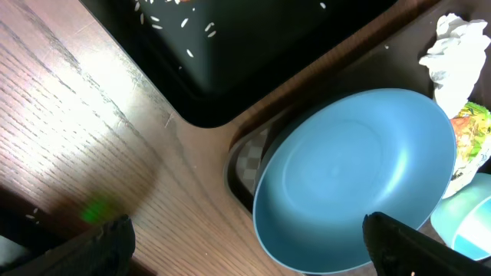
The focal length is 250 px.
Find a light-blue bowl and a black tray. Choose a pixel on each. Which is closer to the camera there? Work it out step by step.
Light-blue bowl: pixel (362, 162), depth: about 27.1 cm
Black tray: pixel (280, 33), depth: about 20.0 cm
Comparison: 20.0 < 27.1
Closer to the camera: black tray
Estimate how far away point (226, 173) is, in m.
0.238
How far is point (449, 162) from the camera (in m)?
0.237
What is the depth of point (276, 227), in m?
0.258
